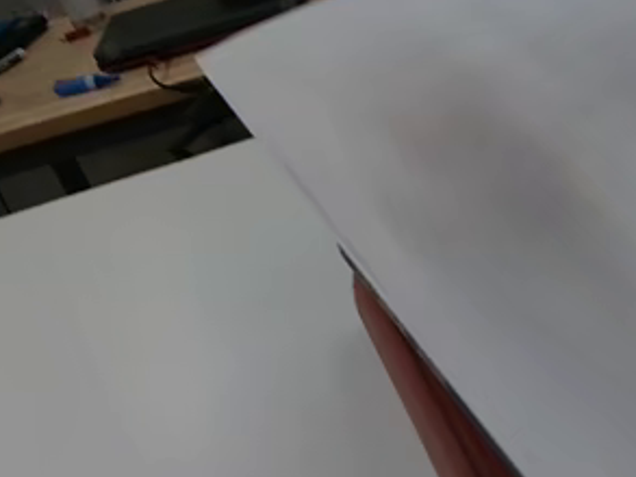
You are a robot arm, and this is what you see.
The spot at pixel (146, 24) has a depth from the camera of 116.0 centimetres.
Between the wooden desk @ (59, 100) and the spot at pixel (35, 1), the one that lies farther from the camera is the spot at pixel (35, 1).
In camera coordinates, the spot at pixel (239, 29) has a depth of 109.3 centimetres.
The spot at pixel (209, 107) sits 105.0 centimetres from the camera.
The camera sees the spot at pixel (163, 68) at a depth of 108.0 centimetres.
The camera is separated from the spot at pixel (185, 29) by 109.1 centimetres.
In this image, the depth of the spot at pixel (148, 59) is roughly 109.9 centimetres.
